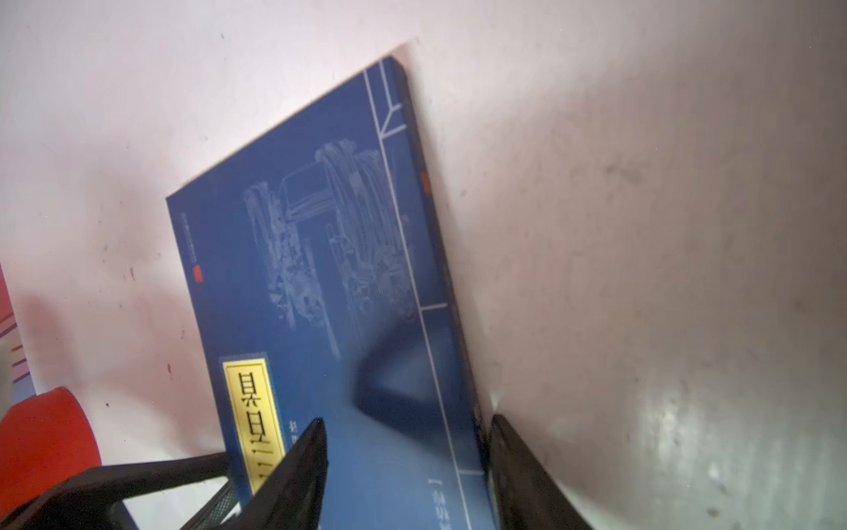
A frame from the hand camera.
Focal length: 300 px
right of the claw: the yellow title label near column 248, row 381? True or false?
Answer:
false
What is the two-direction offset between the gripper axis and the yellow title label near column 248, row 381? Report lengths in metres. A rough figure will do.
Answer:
0.08 to the left; 0.02 down
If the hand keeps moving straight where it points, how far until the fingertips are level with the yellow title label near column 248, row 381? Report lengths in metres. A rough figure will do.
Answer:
0.04
